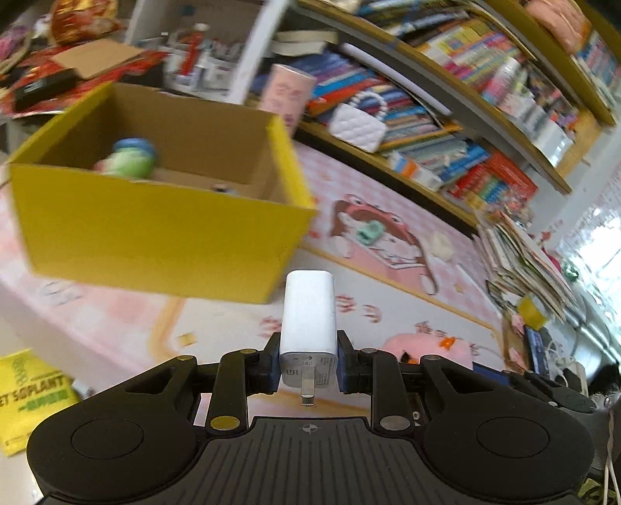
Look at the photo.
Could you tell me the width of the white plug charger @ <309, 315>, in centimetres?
2.4 centimetres
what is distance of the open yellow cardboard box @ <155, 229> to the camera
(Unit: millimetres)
188 millimetres
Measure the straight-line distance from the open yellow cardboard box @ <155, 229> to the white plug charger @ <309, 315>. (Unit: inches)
5.3 inches
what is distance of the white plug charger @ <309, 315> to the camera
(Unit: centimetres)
13.2 centimetres
